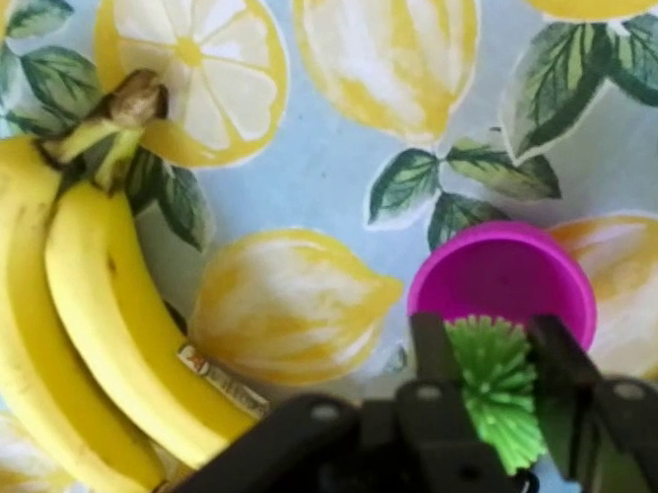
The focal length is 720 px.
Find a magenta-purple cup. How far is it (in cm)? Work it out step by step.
Position in the image: (501, 266)
Edges: (424, 260), (592, 295)
Size in pixels = √((592 − 424)² + (295 − 260)²) = 172 px
Real size ≈ 5.5 cm
Depth = focal length × real size ÷ size in pixels = 720 × 5.5 ÷ 172 = 23.0 cm
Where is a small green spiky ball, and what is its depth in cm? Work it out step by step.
Position in the image: (497, 387)
Edges: (482, 317), (521, 469)
Size in pixels = √((521 − 482)² + (469 − 317)²) = 157 px
Real size ≈ 3.6 cm
Depth = focal length × real size ÷ size in pixels = 720 × 3.6 ÷ 157 = 16.5 cm
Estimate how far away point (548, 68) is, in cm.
23.9
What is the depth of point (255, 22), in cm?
25.6
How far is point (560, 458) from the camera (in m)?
0.14
